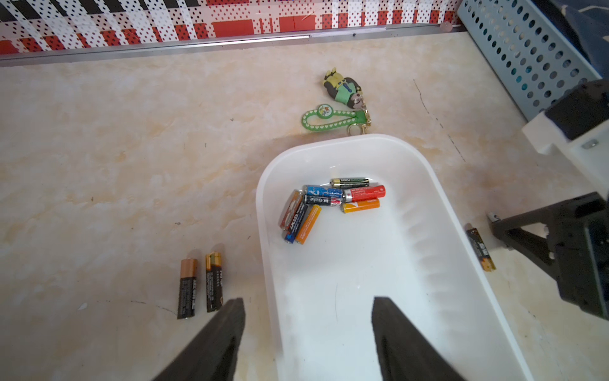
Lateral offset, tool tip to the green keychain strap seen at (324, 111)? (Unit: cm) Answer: Approximately 2.5 cm to the right.
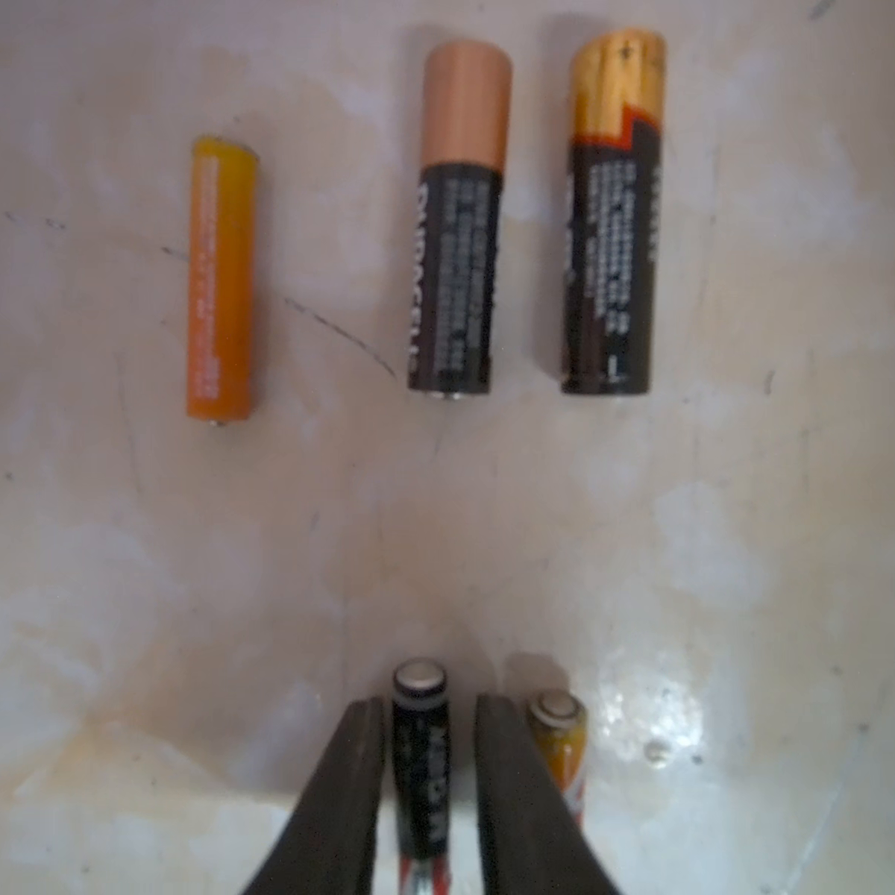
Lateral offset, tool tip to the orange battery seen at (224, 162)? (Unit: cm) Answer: Approximately 3.2 cm to the left.
